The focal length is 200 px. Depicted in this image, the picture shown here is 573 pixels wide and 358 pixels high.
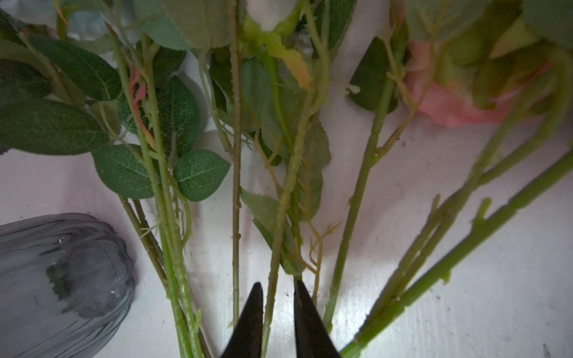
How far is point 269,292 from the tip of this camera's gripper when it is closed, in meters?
0.014

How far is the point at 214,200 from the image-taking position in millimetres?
146

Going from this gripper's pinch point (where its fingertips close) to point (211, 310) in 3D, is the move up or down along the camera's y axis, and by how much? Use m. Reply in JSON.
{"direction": "down", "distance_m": 0.041}

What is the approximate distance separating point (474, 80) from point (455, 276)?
0.096 m

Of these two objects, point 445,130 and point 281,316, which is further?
point 281,316

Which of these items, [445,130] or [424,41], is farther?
[445,130]

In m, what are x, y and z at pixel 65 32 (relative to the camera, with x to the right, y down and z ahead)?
(-0.116, -0.076, 0.111)

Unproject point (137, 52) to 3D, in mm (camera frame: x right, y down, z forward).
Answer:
(-77, -67, 113)

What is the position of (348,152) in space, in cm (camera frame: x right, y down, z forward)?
(4.6, -1.5, 12.5)

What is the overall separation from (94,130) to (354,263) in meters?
0.166

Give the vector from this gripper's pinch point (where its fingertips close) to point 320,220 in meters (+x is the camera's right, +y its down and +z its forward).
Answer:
(0.031, -0.025, 0.035)

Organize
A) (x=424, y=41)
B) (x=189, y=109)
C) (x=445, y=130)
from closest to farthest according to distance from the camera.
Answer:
(x=424, y=41) < (x=445, y=130) < (x=189, y=109)

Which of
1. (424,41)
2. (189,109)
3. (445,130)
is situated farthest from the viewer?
(189,109)

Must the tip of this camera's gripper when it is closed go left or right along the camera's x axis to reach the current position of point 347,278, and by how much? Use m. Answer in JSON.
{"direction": "right", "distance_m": 0.047}

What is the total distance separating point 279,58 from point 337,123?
50 millimetres

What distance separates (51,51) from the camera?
0.109 m

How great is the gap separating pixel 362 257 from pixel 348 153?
0.061 meters

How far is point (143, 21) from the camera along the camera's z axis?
0.094 m

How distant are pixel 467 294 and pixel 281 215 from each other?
11.4cm

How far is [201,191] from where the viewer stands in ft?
0.413

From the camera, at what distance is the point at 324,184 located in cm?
12.8

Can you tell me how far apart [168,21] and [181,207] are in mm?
99

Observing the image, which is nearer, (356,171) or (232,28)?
(232,28)

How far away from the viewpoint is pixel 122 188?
12.3 cm

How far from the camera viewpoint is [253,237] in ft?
0.458

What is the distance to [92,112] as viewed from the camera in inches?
4.79

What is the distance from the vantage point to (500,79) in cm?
8.3
